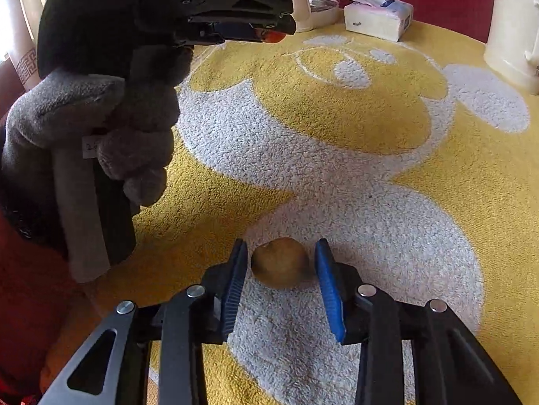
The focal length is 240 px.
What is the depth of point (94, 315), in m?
0.113
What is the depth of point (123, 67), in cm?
7.6
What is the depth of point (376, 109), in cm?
19.4
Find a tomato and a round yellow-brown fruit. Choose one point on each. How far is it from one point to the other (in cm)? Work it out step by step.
Tomato: pixel (274, 37), depth ≈ 17.7 cm
Round yellow-brown fruit: pixel (279, 264), depth ≈ 10.9 cm
Offset across the image ≈ 16.4 cm
Depth offset = 17.7 − 10.9 = 6.8 cm
Straight-line distance = √(offset across the image² + depth offset²) = √(16.4² + 6.8²) = 17.8 cm
